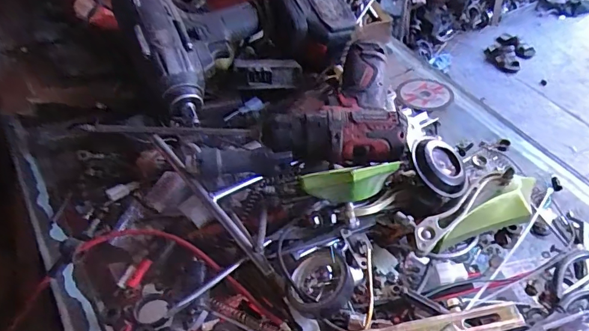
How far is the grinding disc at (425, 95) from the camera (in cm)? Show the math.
Opposite edges: (396, 92), (454, 98)
Physical span ~ 8.0 cm
Apparent span = sqrt((454 - 396)**2 + (98 - 92)**2) = 58 px
Focal length ~ 450 px
Distance from the camera = focal length * physical span / apparent span = 450 * 8.0 / 58 = 62.1 cm
